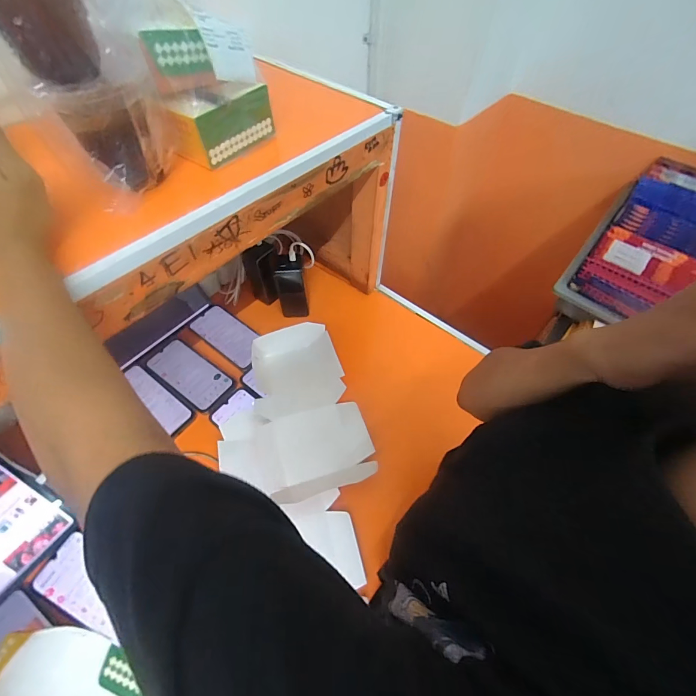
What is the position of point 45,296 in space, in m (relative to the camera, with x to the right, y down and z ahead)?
(-0.214, -0.037, 0.249)

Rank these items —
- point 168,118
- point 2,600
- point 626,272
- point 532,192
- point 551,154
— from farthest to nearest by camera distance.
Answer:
point 532,192
point 551,154
point 626,272
point 2,600
point 168,118

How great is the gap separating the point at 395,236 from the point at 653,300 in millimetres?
766

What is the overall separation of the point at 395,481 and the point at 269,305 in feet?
1.391

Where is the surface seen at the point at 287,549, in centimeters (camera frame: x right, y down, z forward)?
(-3.1, 10.3, 17.9)

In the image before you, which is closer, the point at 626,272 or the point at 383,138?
the point at 383,138

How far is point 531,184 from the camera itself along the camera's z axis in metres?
0.995

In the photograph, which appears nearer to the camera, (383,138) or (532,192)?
(383,138)

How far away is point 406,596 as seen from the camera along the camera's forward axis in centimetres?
21.0

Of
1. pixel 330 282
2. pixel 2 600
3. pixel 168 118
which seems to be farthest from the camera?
pixel 330 282

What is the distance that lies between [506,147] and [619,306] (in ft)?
1.800

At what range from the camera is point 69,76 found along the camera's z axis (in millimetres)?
287

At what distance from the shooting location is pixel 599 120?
2.683 feet

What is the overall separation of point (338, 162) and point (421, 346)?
364 mm

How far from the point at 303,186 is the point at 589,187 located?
0.908 meters

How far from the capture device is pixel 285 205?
17.03 inches

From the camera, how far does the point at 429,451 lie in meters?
0.581

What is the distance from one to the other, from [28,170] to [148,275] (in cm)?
11.2

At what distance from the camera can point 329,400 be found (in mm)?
601

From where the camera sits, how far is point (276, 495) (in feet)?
1.647

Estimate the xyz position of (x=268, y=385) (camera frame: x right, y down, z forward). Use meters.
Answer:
(-0.137, 0.064, 0.606)

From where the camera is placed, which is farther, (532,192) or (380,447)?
(532,192)

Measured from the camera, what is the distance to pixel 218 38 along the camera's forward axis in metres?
0.359
